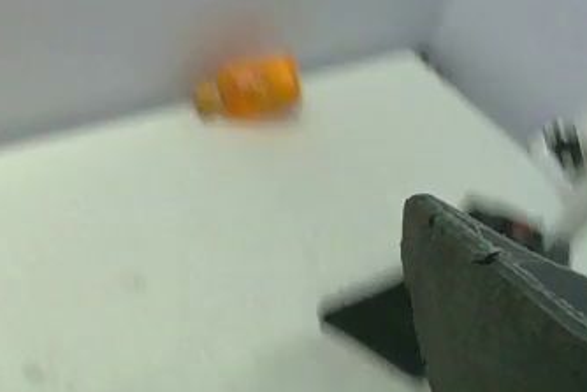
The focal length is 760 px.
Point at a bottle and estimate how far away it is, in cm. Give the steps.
Location: (252, 92)
Opposite edges: (194, 98), (298, 81)
Span in pixels = √((298 - 194)² + (98 - 81)²) = 105 px
Actual span ≈ 11.9 cm
Distance from the camera = focal length · actual span / span in pixels = 760 · 11.9 / 105 = 86.1 cm
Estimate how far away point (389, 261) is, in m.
0.749
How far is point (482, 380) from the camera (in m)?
0.105
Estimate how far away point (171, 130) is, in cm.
86.1
